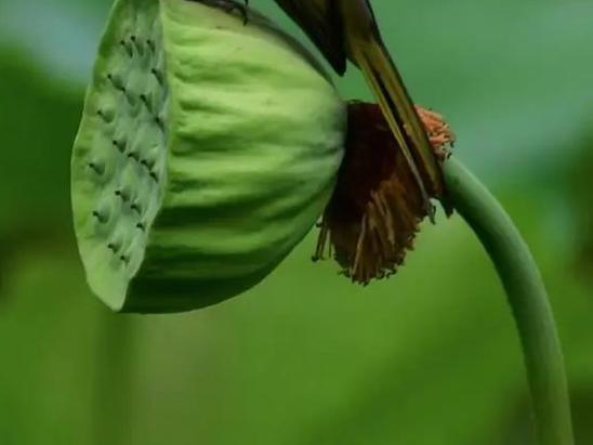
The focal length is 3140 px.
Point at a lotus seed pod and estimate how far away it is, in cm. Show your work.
Position in the image: (197, 154)
Opposite edges: (157, 312), (232, 14)
Span in the image = sqrt((232 - 157)**2 + (312 - 14)**2) = 307 px
Real span ~ 8.5 cm
Distance = focal length * real span / span in the image = 3140 * 8.5 / 307 = 86.9 cm
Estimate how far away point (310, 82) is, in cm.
88.3
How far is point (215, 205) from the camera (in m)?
0.866
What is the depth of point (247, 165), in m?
0.868
